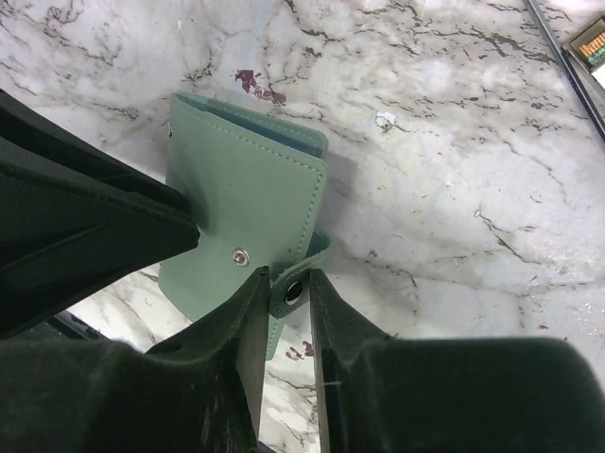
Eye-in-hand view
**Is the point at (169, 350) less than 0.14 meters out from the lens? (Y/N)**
Y.

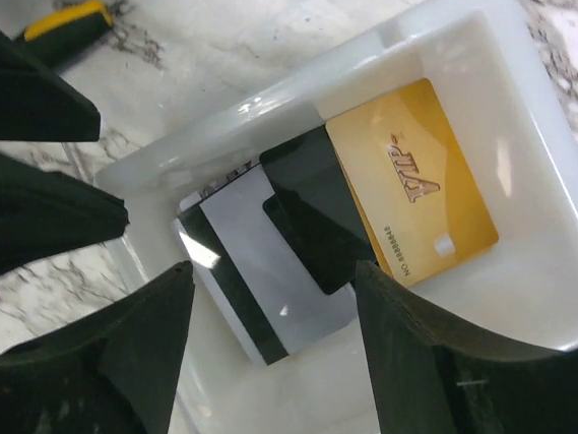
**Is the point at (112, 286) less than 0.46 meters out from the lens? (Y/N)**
Y.

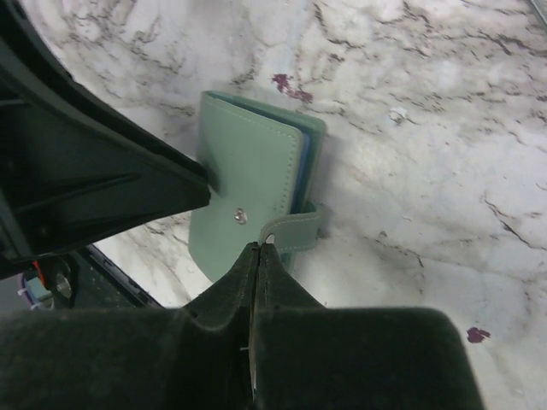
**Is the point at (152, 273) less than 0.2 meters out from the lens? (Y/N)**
N.

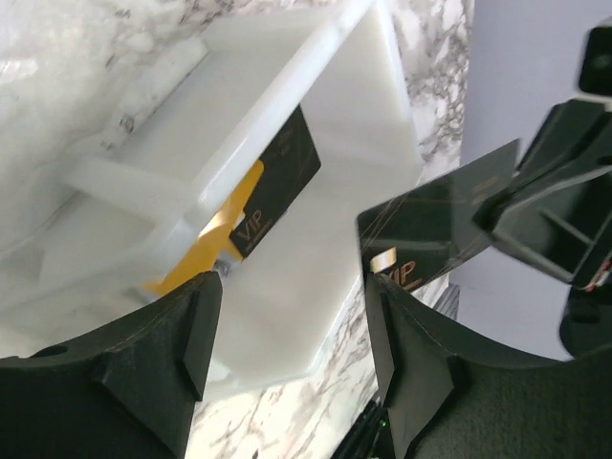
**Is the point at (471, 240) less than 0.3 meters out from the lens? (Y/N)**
Y.

